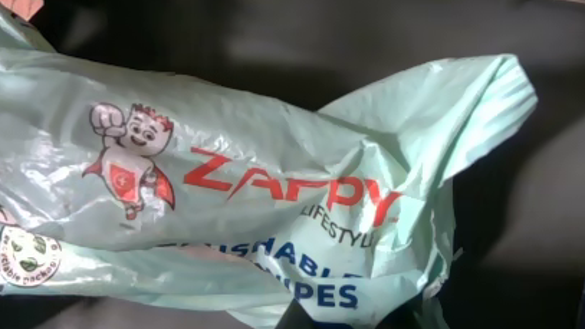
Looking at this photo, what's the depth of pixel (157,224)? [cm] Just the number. 7.9
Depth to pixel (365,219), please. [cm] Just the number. 7.4
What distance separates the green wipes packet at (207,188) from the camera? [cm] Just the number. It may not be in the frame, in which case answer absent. 7.7
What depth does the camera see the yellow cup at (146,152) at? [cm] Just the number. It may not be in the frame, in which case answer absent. absent
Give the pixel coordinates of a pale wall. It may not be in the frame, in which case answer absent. absent
